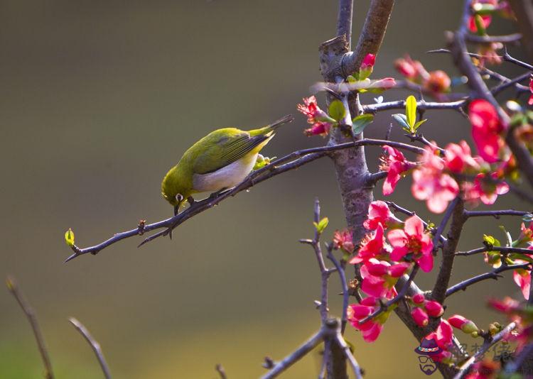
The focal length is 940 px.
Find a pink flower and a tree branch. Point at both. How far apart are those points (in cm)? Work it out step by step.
Pink flower: at (433, 182), depth: about 54.8 cm
Tree branch: at (246, 184), depth: about 69.9 cm
Offset in the image plane: about 11.2 cm
Depth offset = 69.9 - 54.8 = 15.1 cm
Straight-line distance = sqrt(offset in the image plane^2 + depth offset^2) = sqrt(11.2^2 + 15.1^2) = 18.8 cm
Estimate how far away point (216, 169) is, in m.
1.03
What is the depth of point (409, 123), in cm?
64.3
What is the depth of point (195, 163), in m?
1.02
